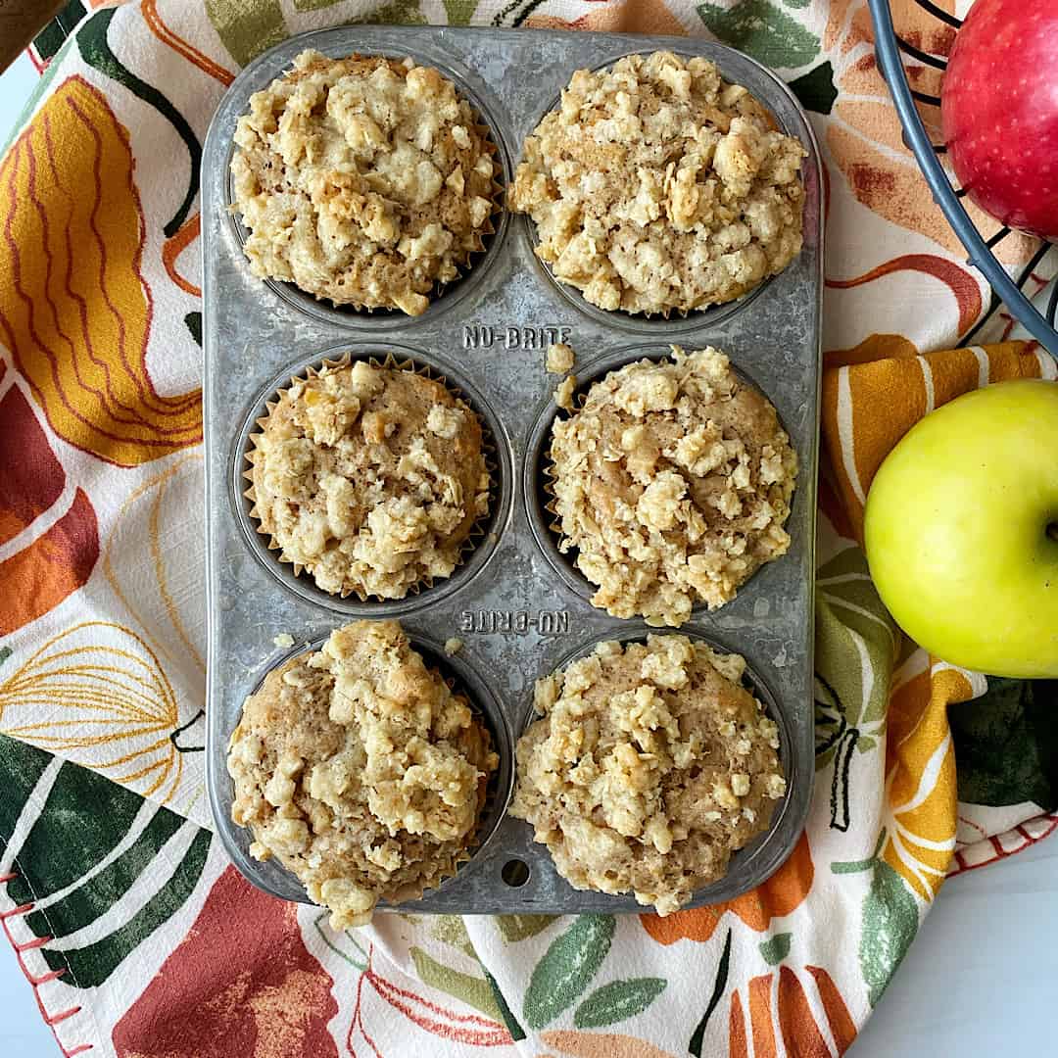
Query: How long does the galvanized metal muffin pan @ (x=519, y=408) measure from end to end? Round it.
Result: Approx. 25 cm
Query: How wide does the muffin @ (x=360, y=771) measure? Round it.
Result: Approx. 7 cm
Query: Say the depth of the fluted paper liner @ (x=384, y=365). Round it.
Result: Approx. 48 cm
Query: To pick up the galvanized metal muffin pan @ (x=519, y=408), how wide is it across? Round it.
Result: Approx. 18 cm
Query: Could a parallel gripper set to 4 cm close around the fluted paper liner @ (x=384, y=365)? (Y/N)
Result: N
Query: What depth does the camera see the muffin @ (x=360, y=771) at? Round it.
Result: Approx. 46 cm
